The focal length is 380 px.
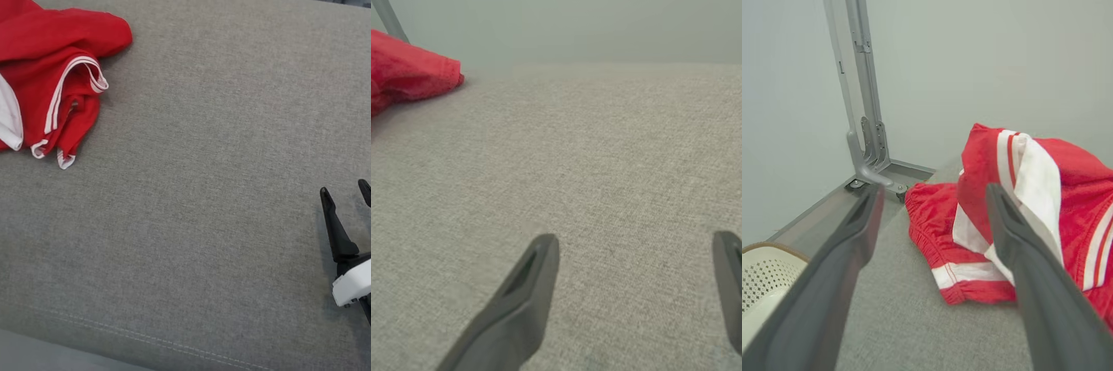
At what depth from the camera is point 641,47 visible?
0.70m

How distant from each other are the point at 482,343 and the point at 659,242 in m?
0.10

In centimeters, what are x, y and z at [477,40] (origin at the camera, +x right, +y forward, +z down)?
(-17.7, 95.7, -33.5)

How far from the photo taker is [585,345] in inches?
5.35

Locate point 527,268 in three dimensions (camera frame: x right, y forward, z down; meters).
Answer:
(-0.007, 0.095, 0.020)

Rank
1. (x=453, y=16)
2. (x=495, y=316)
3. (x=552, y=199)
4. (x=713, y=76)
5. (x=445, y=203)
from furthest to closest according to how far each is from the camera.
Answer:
(x=453, y=16), (x=713, y=76), (x=445, y=203), (x=552, y=199), (x=495, y=316)

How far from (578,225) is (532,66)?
29.9cm

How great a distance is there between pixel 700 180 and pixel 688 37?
21.09 inches

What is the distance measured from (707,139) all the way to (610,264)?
10.4 cm

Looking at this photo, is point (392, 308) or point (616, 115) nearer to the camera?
point (392, 308)

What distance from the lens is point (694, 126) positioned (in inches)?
9.11

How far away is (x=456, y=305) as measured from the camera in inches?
6.84

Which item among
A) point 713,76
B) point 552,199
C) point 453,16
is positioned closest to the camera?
point 552,199

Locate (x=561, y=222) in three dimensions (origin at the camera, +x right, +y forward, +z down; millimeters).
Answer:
(3, 194, 19)

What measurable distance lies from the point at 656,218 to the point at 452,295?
0.10 meters

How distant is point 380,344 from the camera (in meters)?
0.17

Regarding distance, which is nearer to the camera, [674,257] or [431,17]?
[674,257]

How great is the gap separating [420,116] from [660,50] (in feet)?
1.53

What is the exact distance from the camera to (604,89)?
323 millimetres

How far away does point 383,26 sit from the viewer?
1.08 m

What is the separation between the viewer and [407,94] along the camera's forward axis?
418 millimetres

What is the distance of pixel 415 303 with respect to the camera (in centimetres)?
18.4
